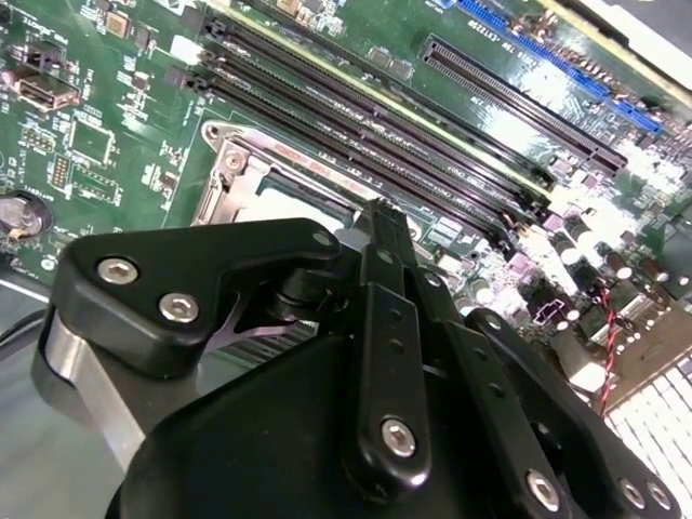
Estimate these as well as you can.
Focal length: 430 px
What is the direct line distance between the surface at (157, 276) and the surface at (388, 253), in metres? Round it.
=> 0.07 metres
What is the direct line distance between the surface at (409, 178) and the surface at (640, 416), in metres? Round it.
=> 0.14 metres
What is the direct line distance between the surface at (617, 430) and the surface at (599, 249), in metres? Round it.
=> 0.08 metres
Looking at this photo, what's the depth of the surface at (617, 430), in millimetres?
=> 187 millimetres
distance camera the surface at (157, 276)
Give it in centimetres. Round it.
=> 8 centimetres
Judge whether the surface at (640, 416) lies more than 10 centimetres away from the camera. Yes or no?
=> Yes
